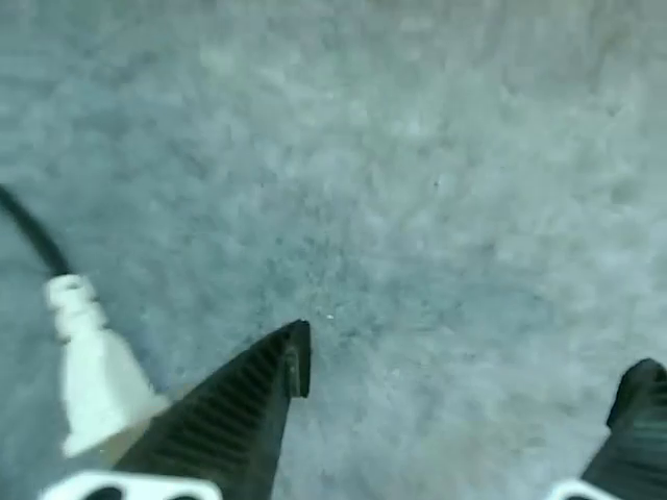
range to the spot at pixel (24,191) (mm) = 132
range to the spot at pixel (575,23) (mm) = 156
the spot at pixel (619,108) camera depth (mm) = 157
